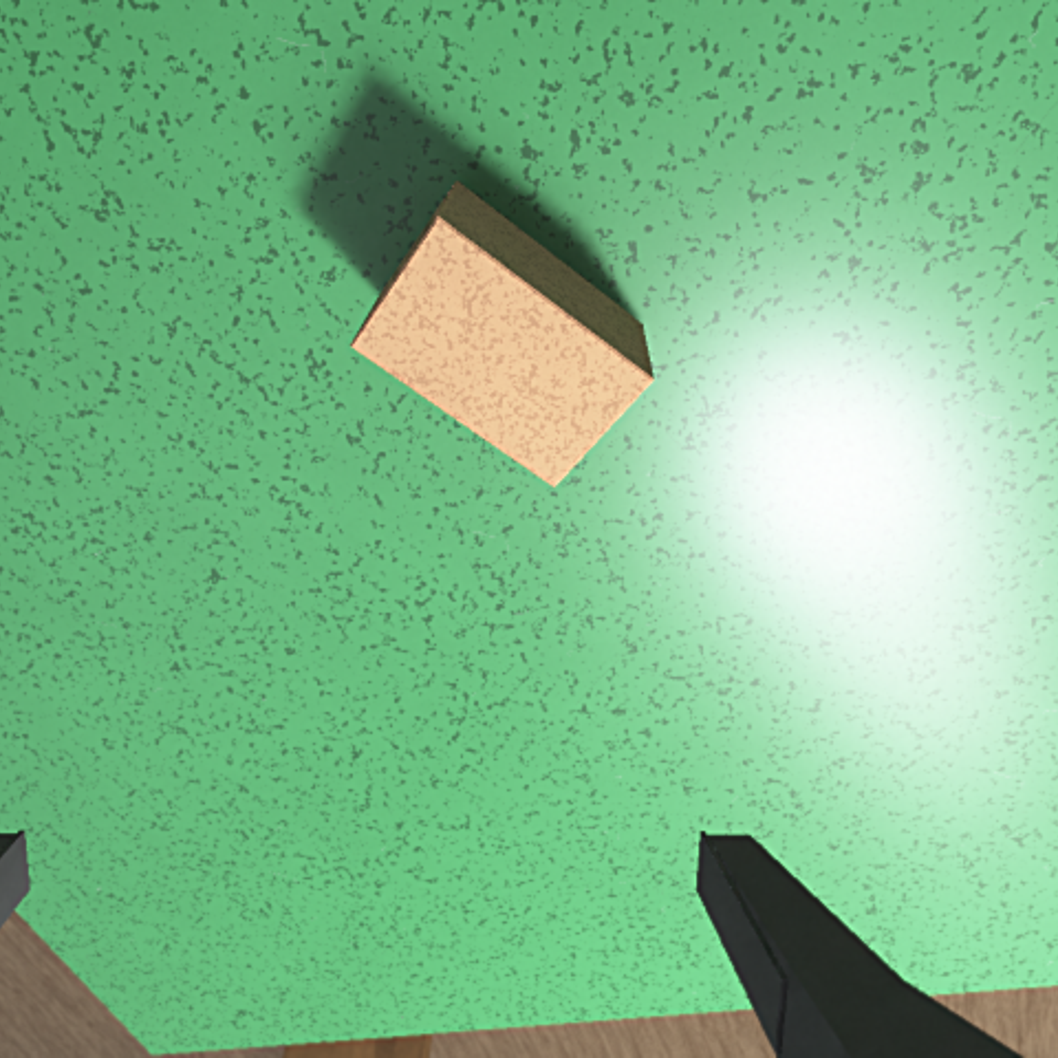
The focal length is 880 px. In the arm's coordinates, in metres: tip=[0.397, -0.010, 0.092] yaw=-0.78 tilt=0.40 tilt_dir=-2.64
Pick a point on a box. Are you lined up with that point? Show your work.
Box: at (505, 338)
Going straight down, the gripper lands at: (477, 370)
Gap right in the picture ≈ 0.008 m
Gap up in the picture ≈ 0.011 m
Picture right, in the arm's axes = (cos(yaw), sin(yaw)) = (cos(-0.78), sin(-0.78)) = (0.711, -0.703)
Picture up, in the arm's axes = (-sin(yaw), cos(yaw)) = (0.703, 0.711)
Move = gap right · picture right + gap up · picture up = 0.008 · (0.711, -0.703) + 0.011 · (0.703, 0.711) = (0.013, 0.002) m
Goal = tip + move = (0.397, -0.010) + (0.013, 0.002) = (0.410, -0.008) m
Length of the move = √(0.013² + 0.002²) = 0.013 m
Lined up (within 0.02 m)? 0.013 < 0.02, so yes
